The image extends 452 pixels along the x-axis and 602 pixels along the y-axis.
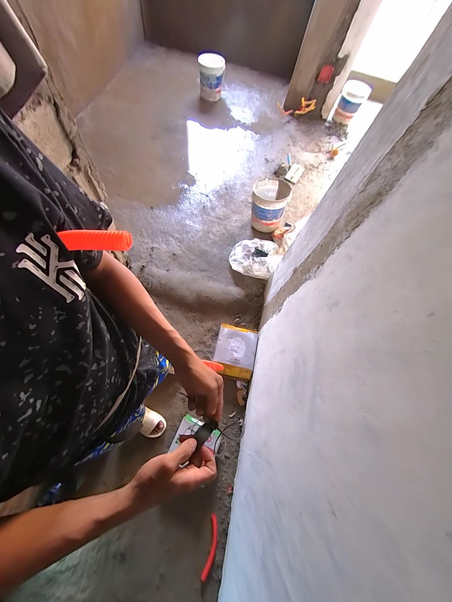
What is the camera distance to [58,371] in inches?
9.97

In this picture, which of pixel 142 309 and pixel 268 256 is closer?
pixel 142 309

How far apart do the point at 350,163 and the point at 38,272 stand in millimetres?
879

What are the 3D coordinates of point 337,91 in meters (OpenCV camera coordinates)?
(0.959, -1.821, 1.818)

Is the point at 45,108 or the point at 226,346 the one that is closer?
the point at 45,108

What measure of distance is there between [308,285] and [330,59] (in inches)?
78.45

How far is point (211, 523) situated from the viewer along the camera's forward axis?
3.518 ft

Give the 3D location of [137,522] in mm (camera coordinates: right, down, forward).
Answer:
(-447, 1111, 1059)

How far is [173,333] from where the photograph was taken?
0.389 meters

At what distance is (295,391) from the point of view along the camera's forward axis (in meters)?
0.711

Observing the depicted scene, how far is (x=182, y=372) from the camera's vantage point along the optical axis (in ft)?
1.259

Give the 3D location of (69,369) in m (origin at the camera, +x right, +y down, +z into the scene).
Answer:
(-0.196, 0.085, 0.259)

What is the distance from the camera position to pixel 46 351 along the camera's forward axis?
21.9 cm

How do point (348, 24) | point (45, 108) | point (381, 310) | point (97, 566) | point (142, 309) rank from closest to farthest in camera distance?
point (142, 309) → point (381, 310) → point (45, 108) → point (97, 566) → point (348, 24)

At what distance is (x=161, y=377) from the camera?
70.2 cm

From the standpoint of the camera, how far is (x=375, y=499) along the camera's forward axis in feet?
1.158

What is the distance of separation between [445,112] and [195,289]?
1.267 meters

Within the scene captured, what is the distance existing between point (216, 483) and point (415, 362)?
4.053 feet

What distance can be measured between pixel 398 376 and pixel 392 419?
0.070m

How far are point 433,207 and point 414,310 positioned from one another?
184mm

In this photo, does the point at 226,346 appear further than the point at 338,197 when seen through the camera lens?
Yes

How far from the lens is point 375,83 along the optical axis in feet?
5.954

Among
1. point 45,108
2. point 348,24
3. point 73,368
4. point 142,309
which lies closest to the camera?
point 73,368
